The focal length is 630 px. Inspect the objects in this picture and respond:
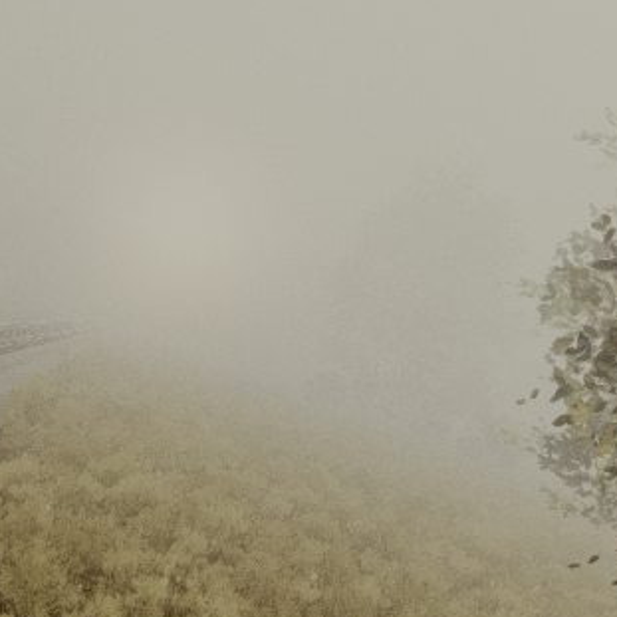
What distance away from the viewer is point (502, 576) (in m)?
10.4

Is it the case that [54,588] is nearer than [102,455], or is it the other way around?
[54,588]

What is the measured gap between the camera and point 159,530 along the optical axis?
7.63 meters

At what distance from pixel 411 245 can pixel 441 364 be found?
8.94 m

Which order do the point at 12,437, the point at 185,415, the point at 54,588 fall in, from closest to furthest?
the point at 54,588 < the point at 12,437 < the point at 185,415

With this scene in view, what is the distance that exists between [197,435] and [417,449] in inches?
677

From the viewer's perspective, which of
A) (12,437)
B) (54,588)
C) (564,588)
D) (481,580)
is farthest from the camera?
(564,588)

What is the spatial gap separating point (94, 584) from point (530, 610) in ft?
19.8

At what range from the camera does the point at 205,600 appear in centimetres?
551

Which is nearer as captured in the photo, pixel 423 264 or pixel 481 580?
pixel 481 580

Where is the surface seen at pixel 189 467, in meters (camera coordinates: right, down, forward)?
(-2.23, 3.00, 11.35)

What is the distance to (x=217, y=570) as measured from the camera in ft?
21.8

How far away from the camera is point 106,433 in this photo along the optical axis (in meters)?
12.6

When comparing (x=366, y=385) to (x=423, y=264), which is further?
(x=423, y=264)
